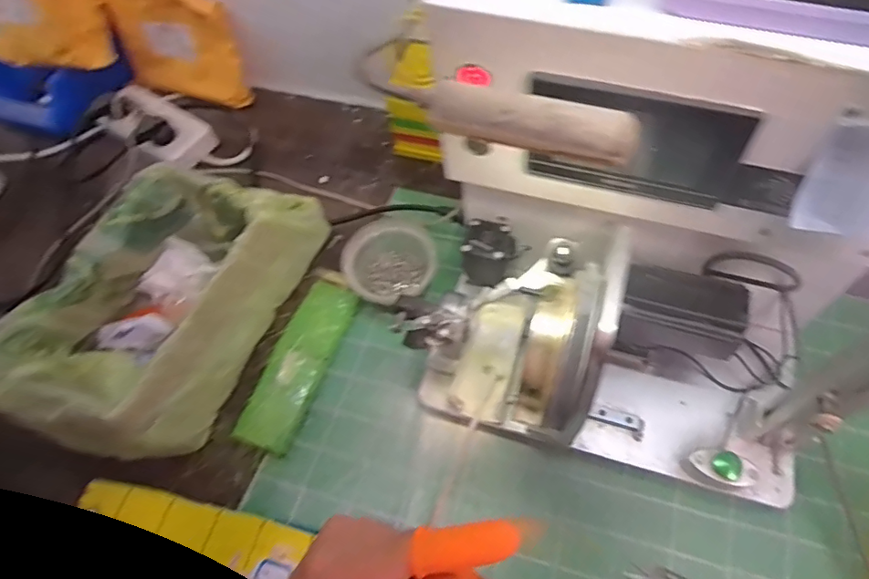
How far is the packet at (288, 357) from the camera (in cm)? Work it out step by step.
Endpoints: (336, 286), (256, 447)
Real size: about 18.7 cm
Apparent size = sqrt((336 - 256)^2 + (447 - 286)^2) = 180 px
Focal length: about 540 px
Depth = focal length * real size / apparent size = 540 * 18.7 / 180 = 56.1 cm
